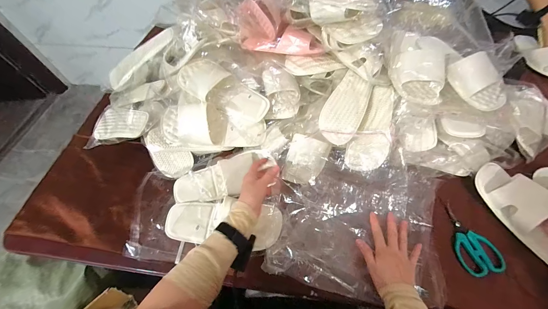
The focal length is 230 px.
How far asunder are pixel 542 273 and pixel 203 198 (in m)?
0.742

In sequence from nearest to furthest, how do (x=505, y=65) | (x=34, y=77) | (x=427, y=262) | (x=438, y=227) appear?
(x=427, y=262), (x=438, y=227), (x=505, y=65), (x=34, y=77)

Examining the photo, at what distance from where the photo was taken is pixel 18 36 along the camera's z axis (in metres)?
1.713

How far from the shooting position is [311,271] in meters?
0.482

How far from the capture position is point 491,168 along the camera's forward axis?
575 millimetres

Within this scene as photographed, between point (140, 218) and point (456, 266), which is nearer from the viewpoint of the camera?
point (456, 266)

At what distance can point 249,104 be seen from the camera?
615 millimetres

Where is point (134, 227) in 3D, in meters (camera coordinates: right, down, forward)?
(-0.333, 0.174, 0.554)

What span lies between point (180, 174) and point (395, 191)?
542 millimetres

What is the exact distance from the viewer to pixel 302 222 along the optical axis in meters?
0.536

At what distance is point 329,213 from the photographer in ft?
1.774

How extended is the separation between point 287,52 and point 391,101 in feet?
0.980

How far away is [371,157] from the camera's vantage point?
0.558 meters

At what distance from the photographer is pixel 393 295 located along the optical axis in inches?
15.48

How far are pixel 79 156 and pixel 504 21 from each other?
1.501 metres

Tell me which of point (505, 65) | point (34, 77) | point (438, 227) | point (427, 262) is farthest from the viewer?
point (34, 77)

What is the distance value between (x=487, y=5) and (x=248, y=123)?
1.032m

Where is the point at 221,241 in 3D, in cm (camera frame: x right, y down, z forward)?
(-8.6, 14.3, 38.5)

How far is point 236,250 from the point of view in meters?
0.400

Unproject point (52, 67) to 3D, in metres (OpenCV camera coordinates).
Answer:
(-1.815, -0.707, 1.906)

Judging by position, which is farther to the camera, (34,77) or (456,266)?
(34,77)

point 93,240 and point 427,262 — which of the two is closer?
point 427,262

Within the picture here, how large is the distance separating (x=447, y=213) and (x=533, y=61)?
673 mm
